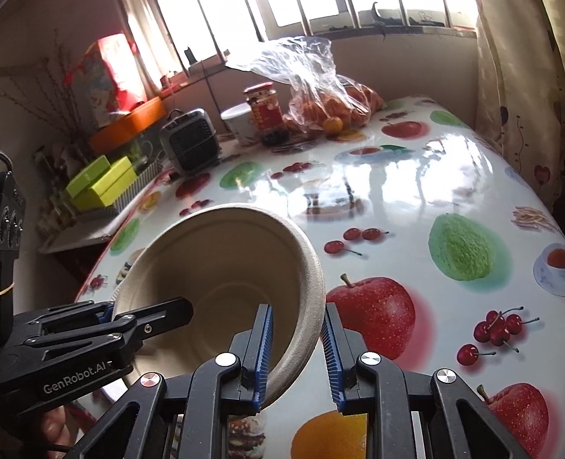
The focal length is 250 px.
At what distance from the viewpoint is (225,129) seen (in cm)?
79.4

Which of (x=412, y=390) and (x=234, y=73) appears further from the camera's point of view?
(x=234, y=73)

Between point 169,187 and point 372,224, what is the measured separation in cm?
46.6

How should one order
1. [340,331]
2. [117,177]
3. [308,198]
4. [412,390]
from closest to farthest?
[412,390], [340,331], [308,198], [117,177]

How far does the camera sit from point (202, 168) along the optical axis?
0.550 metres

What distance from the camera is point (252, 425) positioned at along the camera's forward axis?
0.477ft

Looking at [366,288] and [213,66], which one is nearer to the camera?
[366,288]

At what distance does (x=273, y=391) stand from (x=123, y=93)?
893 mm

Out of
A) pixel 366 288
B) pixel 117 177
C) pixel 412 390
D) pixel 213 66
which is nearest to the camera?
pixel 412 390

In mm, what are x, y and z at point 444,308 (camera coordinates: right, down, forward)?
(133, 63, 167)

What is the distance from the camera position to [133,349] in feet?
0.324

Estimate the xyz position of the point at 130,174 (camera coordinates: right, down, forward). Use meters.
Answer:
(-0.450, -0.168, 0.635)

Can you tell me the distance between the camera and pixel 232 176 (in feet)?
1.533

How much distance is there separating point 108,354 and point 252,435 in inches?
4.98

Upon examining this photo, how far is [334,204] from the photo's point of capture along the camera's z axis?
0.309 meters

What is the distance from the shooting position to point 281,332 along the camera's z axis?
13.7cm

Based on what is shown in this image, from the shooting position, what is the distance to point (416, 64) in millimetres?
517

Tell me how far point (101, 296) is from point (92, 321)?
26.0 cm

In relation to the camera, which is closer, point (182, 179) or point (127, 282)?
point (127, 282)

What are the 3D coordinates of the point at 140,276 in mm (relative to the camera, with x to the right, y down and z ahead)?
(-96, 30, 149)

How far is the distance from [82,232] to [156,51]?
71.3 centimetres

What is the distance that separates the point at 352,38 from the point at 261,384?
2.492 feet

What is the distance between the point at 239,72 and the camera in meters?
0.668
